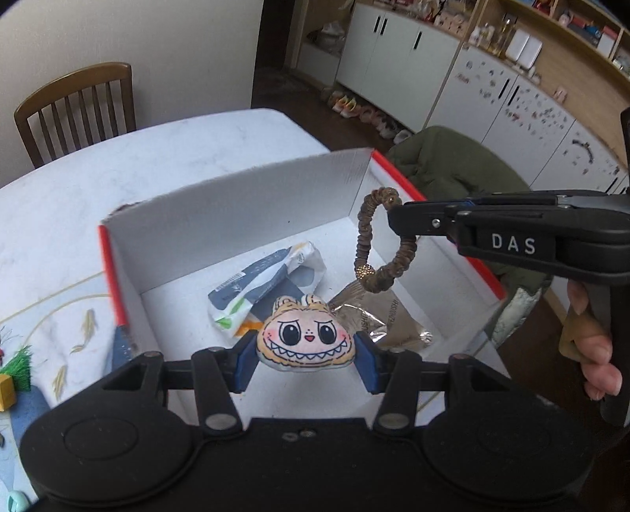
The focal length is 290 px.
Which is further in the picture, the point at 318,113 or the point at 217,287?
the point at 318,113

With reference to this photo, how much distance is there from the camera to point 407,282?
12.94 inches

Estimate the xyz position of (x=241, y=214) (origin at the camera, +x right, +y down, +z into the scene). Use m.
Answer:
(-0.065, -0.052, 0.275)

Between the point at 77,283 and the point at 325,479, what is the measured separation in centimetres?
34.3

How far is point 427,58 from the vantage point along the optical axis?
4.762 feet

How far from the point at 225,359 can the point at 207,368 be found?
0.02m

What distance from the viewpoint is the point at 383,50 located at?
167.9 centimetres

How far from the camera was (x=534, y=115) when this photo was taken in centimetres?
109.1

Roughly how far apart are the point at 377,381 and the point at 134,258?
0.23 m

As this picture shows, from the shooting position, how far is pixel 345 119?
2129 mm

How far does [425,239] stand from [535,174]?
5.272 feet

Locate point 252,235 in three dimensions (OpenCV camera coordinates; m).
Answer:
(-0.061, -0.036, 0.307)

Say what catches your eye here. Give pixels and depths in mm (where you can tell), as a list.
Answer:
- hair tie (384, 240)
- white marble-patterned table (118, 166): 369 mm

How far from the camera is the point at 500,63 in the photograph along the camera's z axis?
1.09 meters

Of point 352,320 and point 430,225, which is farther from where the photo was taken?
point 352,320

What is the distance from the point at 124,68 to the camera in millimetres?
636

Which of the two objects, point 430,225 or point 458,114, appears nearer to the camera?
point 430,225

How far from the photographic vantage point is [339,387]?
0.26 meters
